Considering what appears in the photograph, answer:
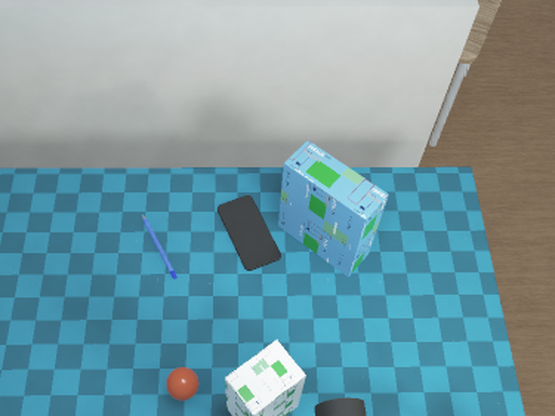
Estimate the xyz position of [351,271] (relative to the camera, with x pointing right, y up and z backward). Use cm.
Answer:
(12.9, -11.1, -120.6)

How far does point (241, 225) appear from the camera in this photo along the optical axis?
4.102ft

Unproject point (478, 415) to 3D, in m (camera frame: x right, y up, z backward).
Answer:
(0.318, -0.328, -1.099)

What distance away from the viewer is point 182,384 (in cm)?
105.1

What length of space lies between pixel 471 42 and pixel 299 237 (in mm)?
1264

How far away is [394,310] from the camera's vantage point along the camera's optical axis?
46.72 inches

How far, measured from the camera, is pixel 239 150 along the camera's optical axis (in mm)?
1705

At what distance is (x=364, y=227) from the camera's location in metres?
1.071

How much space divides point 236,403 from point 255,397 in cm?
6.2

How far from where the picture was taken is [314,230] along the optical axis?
1179mm

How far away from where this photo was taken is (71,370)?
1.103 meters

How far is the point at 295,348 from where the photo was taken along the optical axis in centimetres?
114.2
